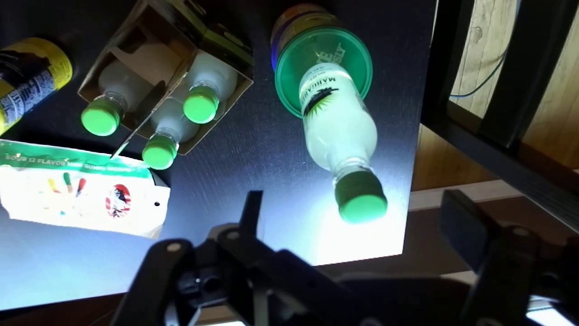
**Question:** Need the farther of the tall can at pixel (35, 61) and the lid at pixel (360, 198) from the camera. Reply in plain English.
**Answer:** That would be the tall can.

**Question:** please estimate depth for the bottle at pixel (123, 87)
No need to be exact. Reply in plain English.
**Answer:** I'd say 292 millimetres.

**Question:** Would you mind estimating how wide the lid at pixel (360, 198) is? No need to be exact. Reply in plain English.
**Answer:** I'd say 24 millimetres.

